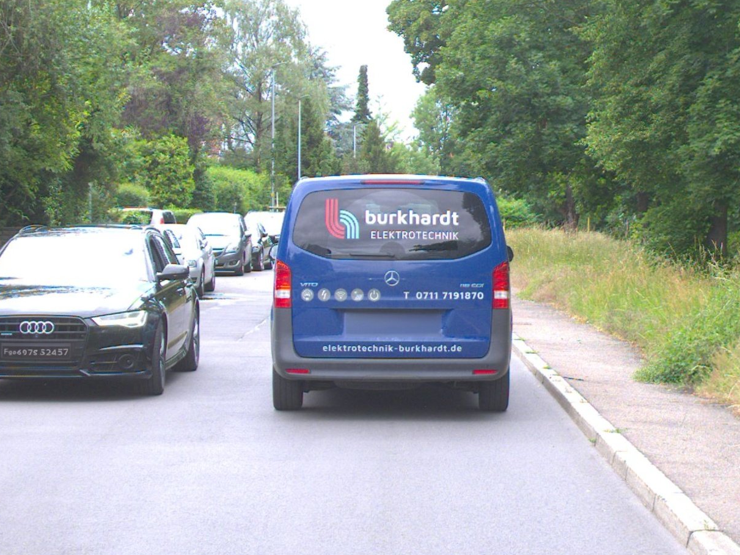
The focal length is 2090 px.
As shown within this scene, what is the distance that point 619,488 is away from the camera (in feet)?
39.5

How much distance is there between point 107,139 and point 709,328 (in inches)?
1081

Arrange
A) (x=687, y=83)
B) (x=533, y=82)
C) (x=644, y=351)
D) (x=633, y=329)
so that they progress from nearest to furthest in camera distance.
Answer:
(x=644, y=351) < (x=633, y=329) < (x=687, y=83) < (x=533, y=82)

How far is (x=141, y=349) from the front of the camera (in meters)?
17.6

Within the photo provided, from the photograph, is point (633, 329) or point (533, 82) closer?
point (633, 329)

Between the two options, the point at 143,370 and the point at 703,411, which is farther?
the point at 143,370

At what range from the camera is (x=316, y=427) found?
15.5m

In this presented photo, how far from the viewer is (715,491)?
11307 mm

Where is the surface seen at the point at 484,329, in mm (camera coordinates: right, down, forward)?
(834, 374, 15232)

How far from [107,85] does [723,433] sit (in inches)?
1038

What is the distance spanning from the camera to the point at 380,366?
50.0 feet

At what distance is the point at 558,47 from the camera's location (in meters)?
55.3

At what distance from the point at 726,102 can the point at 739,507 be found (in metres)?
25.7

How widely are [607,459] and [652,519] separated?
8.43 ft

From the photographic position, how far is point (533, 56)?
54069 mm

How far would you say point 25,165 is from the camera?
38996mm

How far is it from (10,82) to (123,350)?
20.9 metres

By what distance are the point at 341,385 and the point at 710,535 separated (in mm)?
5869

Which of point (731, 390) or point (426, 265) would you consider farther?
point (731, 390)

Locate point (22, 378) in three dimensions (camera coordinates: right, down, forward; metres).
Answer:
(-2.87, 0.83, 17.40)

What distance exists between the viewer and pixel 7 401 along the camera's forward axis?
17681mm

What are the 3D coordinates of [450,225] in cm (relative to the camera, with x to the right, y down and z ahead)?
(59, -37, 1527)

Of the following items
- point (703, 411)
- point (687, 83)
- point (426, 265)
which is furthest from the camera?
point (687, 83)
